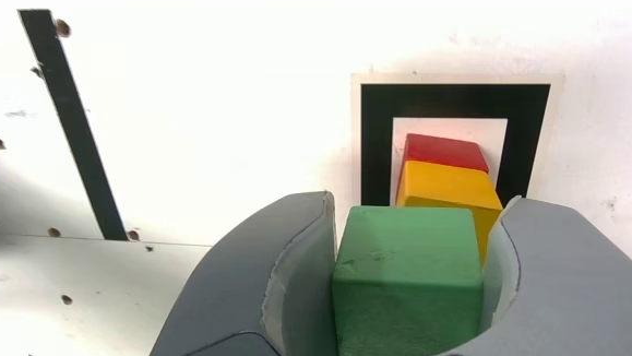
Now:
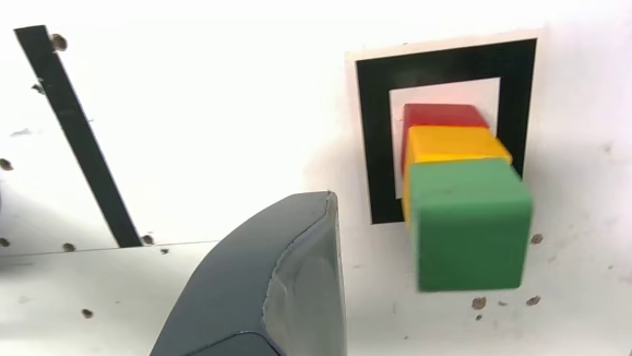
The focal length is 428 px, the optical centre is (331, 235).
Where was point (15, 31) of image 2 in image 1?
[20, 11]
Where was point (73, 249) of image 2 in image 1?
[58, 235]
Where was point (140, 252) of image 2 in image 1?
[124, 247]
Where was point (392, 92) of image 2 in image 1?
[396, 119]
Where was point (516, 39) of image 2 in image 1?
[529, 83]
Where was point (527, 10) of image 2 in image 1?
[544, 54]
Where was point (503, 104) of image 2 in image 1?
[508, 146]
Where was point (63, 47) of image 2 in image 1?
[66, 34]
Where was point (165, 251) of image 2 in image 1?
[149, 249]
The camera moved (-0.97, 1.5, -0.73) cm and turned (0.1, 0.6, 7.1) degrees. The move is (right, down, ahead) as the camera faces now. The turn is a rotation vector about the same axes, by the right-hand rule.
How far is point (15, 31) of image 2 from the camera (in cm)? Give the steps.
Match in image 1: (20, 11)
Lens distortion: small
With the camera's turn undone = (20, 11) rotated by (-0.1, -0.6, -7.1) degrees = (-12, 51)
Parallax in x = -12 - 15 = -27 px
Pixels from centre = -12 - 331 = -343 px
Depth = (focal length * move right - pixels from centre * move ahead) / parallax = (428 * (-0.97) - (-343) * (-0.73)) / (-27) = (-415.16 - 250.39) / (-27) = -665.55 / (-27) = 24.6 cm
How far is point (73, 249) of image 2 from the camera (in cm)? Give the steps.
Match in image 1: (58, 235)
Lens distortion: small
With the camera's turn undone = (58, 235) rotated by (-0.1, -0.6, -7.1) degrees = (54, 270)
Parallax in y = 270 - 249 = 21 px
Pixels from centre = 270 - 235 = 35 px
Depth = (focal length * move down - pixels from centre * move ahead) / parallax = (428 * 1.5 - 35 * (-0.73)) / 21 = (642 - (-25.55)) / 21 = 667.55 / 21 = 31.8 cm
